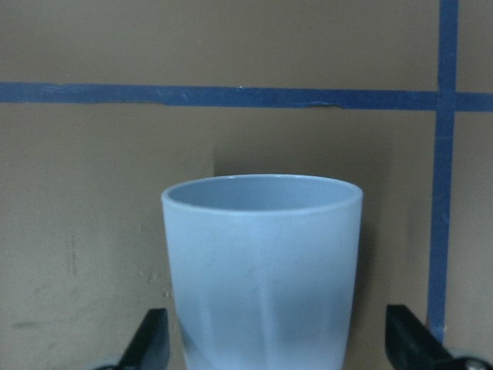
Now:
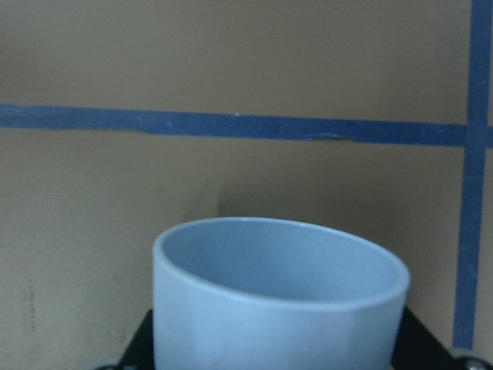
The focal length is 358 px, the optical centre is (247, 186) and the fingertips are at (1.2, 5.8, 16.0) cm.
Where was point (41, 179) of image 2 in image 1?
[79, 146]
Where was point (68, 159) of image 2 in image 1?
[101, 128]
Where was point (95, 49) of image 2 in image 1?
[119, 35]
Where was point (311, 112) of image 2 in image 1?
[304, 83]
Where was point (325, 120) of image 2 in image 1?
[316, 90]
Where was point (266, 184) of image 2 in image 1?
[267, 146]
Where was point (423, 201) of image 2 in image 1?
[401, 158]
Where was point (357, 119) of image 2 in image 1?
[343, 89]
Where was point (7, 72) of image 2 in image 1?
[46, 55]
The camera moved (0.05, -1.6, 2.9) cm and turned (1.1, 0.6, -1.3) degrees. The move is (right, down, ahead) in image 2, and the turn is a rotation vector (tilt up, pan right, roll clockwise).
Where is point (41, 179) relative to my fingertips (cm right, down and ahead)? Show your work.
Match in image 1: (79, 146)
Lens distortion: small
Without the rotation = (79, 146) rotated by (-1.1, -0.6, 1.3) degrees = (76, 149)
Disparity in x = 76 - 41 = 35 px
Pixels from centre = 76 - 247 = -171 px
Depth = (focal length * move right - pixels from centre * move ahead) / disparity = (358 * 0.05 - (-171) * 2.9) / 35 = (17.9 - (-495.9)) / 35 = 513.8 / 35 = 14.7 cm
Right of the camera = (x - centre x) * depth / focal length = (41 - 247) * 14.7 / 358 = -8.5 cm
Down from the camera = (y - centre y) * depth / focal length = (179 - 186) * 14.7 / 358 = -0.3 cm
Offset = (right, down, depth) - fingertips = (-8.5, -0.3, 14.7) - (1.2, 5.8, 16.0) = (-9.7, -6.1, -1.3) cm
Between the fingers? no
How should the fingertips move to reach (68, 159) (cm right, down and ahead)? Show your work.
Match in image 1: (101, 128)
Lens distortion: small
Without the rotation = (101, 128) rotated by (-1.1, -0.6, 1.3) degrees = (98, 131)
Disparity in x = 98 - 68 = 30 px
Pixels from centre = 98 - 247 = -149 px
Depth = (focal length * move right - pixels from centre * move ahead) / disparity = (358 * 0.05 - (-149) * 2.9) / 30 = (17.9 - (-432.1)) / 30 = 450 / 30 = 15.0 cm
Right of the camera = (x - centre x) * depth / focal length = (68 - 247) * 15.0 / 358 = -7.5 cm
Down from the camera = (y - centre y) * depth / focal length = (159 - 186) * 15.0 / 358 = -1.1 cm
Offset = (right, down, depth) - fingertips = (-7.5, -1.1, 15.0) - (1.2, 5.8, 16.0) = (-8.7, -6.9, -1.0) cm
Between the fingers? no
